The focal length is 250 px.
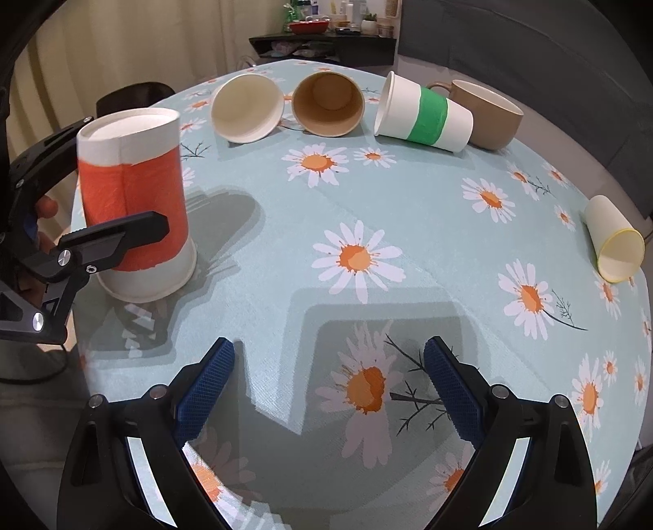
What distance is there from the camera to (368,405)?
0.344 feet

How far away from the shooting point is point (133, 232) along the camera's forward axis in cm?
8.0

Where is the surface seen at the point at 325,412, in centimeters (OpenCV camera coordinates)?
(0.0, 6.5, 10.3)

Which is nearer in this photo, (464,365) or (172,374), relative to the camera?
(464,365)

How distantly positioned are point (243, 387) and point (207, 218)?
0.121 metres

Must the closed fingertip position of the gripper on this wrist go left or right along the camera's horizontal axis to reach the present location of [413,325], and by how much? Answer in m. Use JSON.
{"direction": "right", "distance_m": 0.046}

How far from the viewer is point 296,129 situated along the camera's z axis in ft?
0.786

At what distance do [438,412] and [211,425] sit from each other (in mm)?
112

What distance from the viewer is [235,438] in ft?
0.308

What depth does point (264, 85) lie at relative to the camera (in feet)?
0.623

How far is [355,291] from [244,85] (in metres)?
0.214

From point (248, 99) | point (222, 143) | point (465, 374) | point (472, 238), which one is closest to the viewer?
point (465, 374)

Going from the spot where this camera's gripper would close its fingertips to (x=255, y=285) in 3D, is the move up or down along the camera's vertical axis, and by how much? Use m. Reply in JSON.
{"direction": "up", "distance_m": 0.029}

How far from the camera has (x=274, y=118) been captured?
0.733 feet

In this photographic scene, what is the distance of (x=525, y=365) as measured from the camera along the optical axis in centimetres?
11.0

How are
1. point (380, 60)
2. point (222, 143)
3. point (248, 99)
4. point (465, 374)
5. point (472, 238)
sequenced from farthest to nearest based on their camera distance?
point (380, 60), point (222, 143), point (248, 99), point (472, 238), point (465, 374)

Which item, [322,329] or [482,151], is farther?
[482,151]

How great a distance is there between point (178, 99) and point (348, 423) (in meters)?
0.599

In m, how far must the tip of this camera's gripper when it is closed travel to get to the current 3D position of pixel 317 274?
0.037

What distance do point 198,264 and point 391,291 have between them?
11.9 centimetres

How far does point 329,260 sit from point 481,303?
0.099 metres

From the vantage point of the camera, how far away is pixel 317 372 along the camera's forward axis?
0.114 m

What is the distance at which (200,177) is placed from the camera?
0.196 m

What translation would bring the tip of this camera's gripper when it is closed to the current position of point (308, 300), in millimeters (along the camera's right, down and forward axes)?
(-10, -21, 5)

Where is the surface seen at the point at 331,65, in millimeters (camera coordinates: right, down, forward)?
(15, -495, 453)

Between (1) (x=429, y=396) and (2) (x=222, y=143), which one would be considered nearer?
(1) (x=429, y=396)

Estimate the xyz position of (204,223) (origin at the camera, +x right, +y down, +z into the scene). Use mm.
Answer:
(-87, -35, 165)
